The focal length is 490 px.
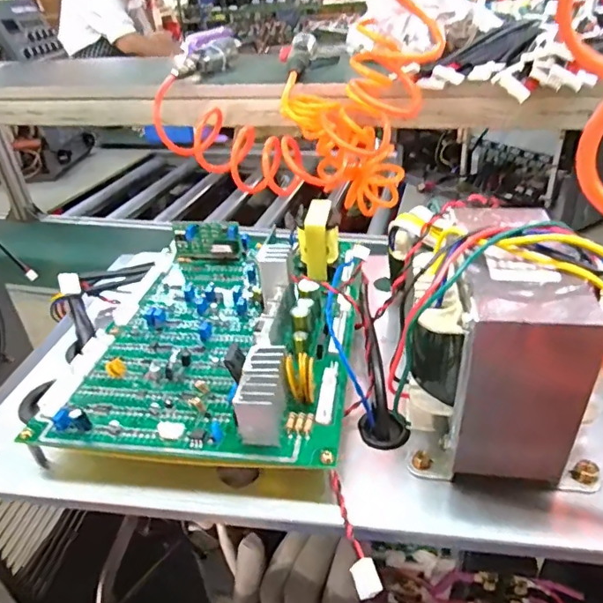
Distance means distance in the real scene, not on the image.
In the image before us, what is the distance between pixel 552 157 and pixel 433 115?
2.003 ft

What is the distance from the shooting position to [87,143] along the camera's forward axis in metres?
1.801

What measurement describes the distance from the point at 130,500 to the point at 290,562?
106 mm

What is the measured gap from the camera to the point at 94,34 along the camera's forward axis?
186.7cm

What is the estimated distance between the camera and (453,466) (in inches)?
9.94

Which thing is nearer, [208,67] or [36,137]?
[208,67]

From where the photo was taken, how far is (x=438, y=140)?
1.390 metres

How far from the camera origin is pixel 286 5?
2.529 metres

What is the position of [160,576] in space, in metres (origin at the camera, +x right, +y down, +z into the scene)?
(-0.131, 0.256, 0.466)

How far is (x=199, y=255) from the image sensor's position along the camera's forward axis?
432 mm

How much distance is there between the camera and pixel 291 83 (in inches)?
25.44

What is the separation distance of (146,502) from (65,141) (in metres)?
1.695

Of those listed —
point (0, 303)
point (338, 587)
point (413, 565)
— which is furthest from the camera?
point (0, 303)

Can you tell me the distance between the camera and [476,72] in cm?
61.4

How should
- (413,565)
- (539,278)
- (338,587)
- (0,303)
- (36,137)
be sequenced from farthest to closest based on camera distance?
(36,137) > (0,303) > (413,565) > (338,587) > (539,278)

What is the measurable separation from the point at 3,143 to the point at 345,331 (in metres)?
1.334

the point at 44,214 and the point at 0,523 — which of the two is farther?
the point at 44,214

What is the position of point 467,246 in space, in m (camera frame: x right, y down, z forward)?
(0.078, -0.026, 0.231)

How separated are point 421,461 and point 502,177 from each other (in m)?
1.135

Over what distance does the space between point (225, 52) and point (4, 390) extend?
0.675 meters

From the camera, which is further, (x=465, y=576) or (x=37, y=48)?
(x=37, y=48)

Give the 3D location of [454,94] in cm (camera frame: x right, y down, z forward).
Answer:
(19.2, -25.9, 61.1)

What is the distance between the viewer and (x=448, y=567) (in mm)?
327
